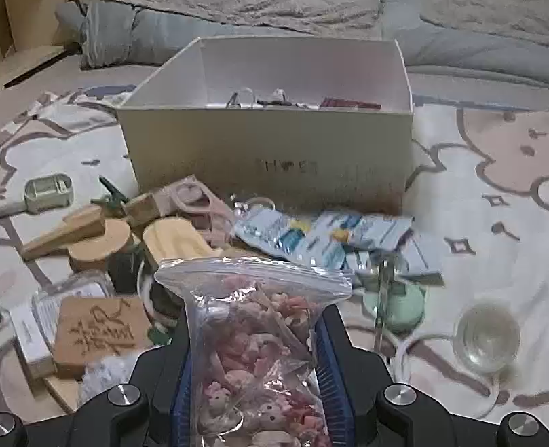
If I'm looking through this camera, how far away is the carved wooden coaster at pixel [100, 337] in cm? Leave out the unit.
27.7
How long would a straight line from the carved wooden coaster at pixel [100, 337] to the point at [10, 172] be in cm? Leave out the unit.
36.8
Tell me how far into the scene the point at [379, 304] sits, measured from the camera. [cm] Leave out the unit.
30.0
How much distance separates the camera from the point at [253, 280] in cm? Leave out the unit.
12.0
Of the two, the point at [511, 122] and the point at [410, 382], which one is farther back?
point at [511, 122]
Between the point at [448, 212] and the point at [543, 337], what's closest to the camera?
point at [543, 337]
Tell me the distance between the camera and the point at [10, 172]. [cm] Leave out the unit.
50.3
